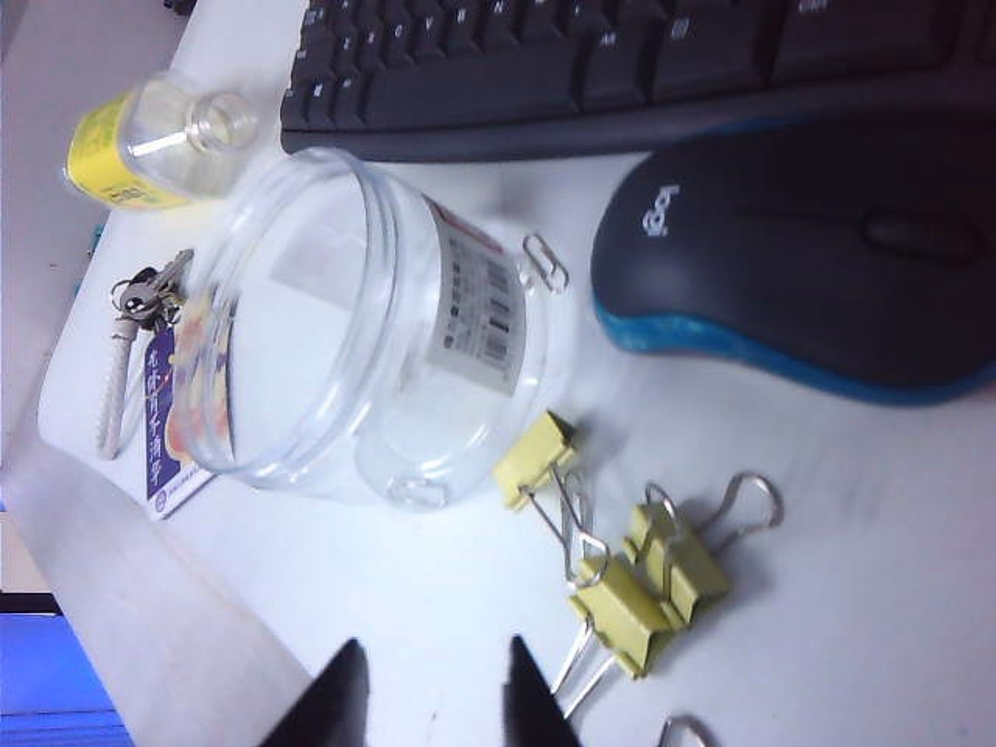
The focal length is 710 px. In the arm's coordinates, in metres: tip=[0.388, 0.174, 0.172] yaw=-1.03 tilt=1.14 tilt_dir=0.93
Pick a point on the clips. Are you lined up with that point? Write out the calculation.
Clips: pixel (631, 582)
Going straight down, the gripper lands at: (724, 679)
Error right in the image ≈ -0.016 m
Error up in the image ≈ 0.020 m
Image right, in the arm's axes = (cos(yaw), sin(yaw)) = (cos(-1.03), sin(-1.03)) = (0.515, -0.857)
Image up, in the arm's axes = (-sin(yaw), cos(yaw)) = (0.857, 0.515)
Move = error right × image right + error up × image up = -0.016 × (0.515, -0.857) + 0.020 × (0.857, 0.515) = (0.009, 0.024) m
Target = tip + move = (0.388, 0.174) + (0.009, 0.024) = (0.397, 0.198) m
Length of the move = √(0.009² + 0.024²) = 0.026 m
Lined up (within 0.02 m)? 0.026 ≥ 0.02, so no
